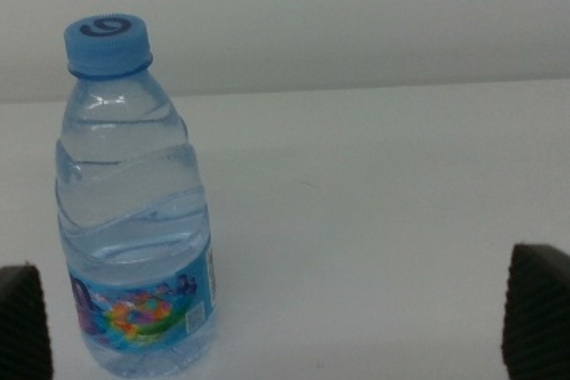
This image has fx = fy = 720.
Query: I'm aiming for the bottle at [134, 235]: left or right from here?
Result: Left
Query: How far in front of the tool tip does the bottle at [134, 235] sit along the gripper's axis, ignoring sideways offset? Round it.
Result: 16 cm
